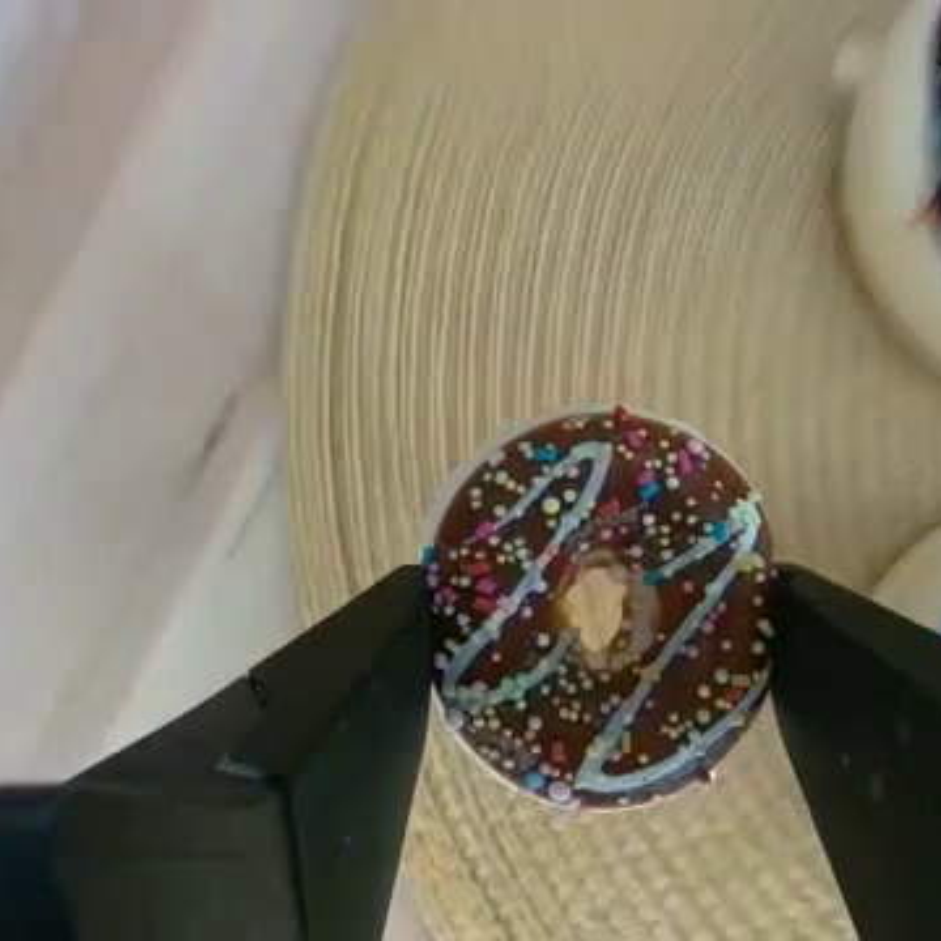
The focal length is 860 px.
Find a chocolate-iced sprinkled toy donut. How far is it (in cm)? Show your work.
Position in the image: (599, 552)
Edges: (597, 411), (597, 806)
Size in the image = 806 − 411 = 395 px
True size ≈ 4.4 cm
Depth = focal length × true size / size in the image = 860 × 4.4 / 395 = 9.6 cm
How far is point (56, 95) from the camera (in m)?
0.148
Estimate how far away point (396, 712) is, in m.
0.085
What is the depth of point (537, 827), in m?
0.143
